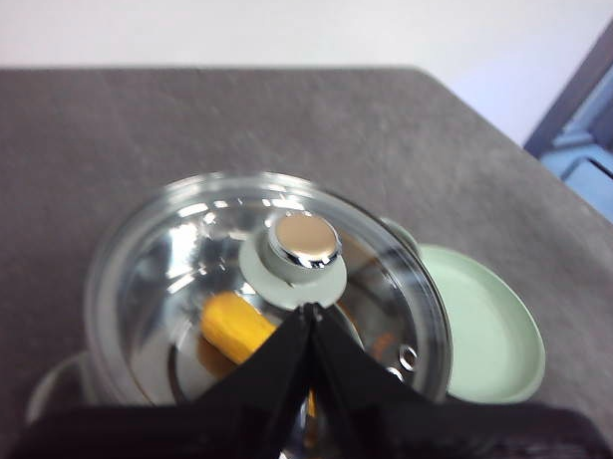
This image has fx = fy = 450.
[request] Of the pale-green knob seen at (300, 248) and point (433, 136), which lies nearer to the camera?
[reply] pale-green knob seen at (300, 248)
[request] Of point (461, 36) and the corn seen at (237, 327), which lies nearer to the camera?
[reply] corn seen at (237, 327)
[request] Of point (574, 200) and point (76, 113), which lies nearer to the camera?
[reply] point (76, 113)
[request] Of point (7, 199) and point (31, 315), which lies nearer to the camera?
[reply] point (31, 315)
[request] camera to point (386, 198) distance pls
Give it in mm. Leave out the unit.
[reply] 652
